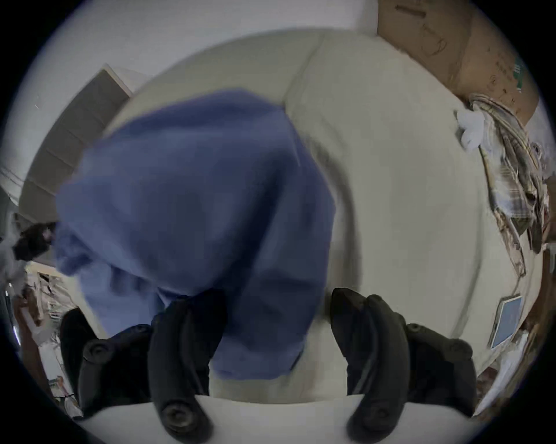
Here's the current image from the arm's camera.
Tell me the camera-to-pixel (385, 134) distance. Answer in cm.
~13.5 centimetres

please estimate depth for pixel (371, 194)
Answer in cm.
~11.9 centimetres

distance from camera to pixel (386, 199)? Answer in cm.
~11.6 centimetres

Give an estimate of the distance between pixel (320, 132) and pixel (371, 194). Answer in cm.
~8.0 centimetres

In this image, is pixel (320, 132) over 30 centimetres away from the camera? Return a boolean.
false

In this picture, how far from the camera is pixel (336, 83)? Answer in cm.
~17.1 centimetres

